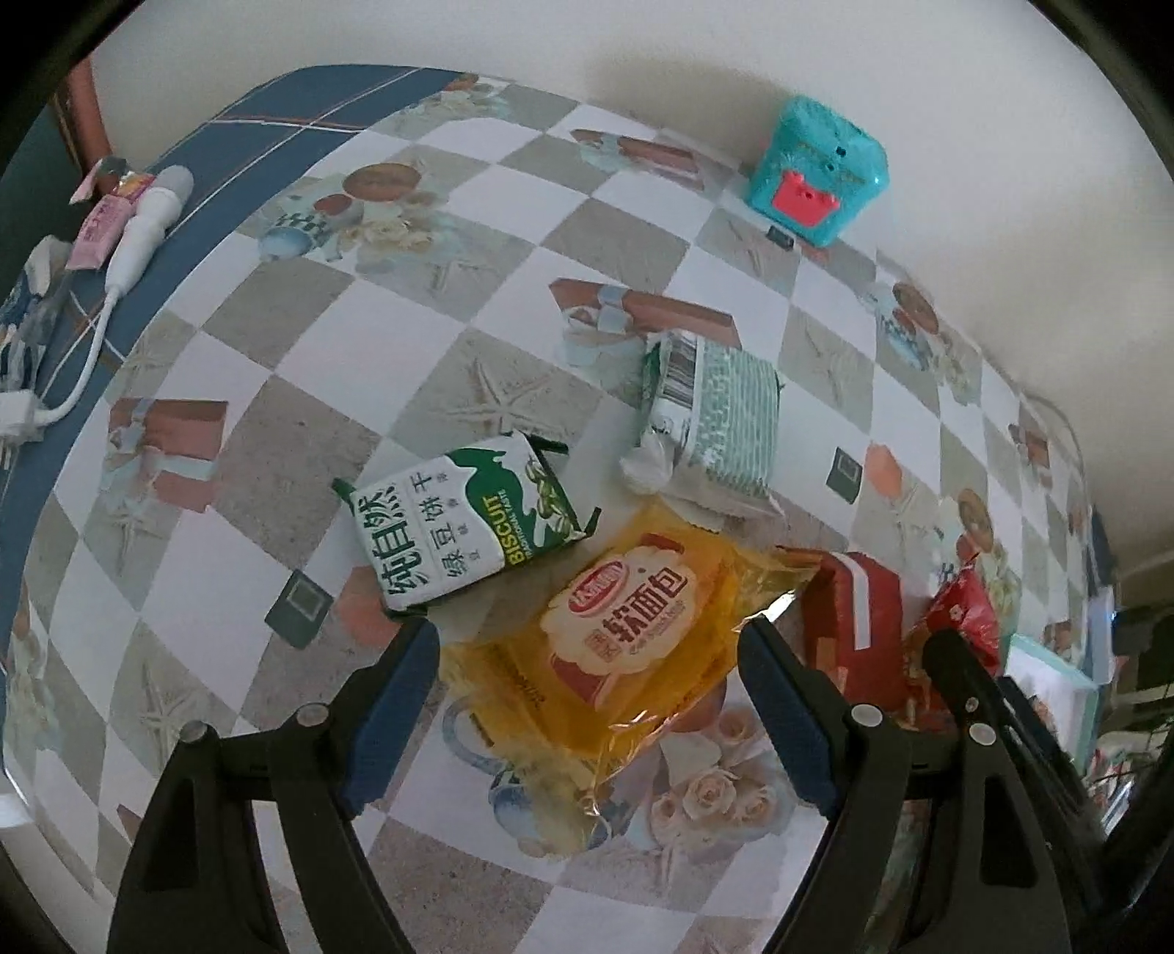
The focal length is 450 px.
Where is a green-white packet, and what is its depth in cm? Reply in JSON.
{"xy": [475, 511], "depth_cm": 13.3}
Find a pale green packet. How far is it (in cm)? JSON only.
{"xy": [711, 398], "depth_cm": 16.0}
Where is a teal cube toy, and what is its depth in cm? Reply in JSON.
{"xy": [821, 170], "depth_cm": 19.4}
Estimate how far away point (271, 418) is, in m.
0.151
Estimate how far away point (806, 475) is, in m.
0.192
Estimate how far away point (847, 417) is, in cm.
20.9
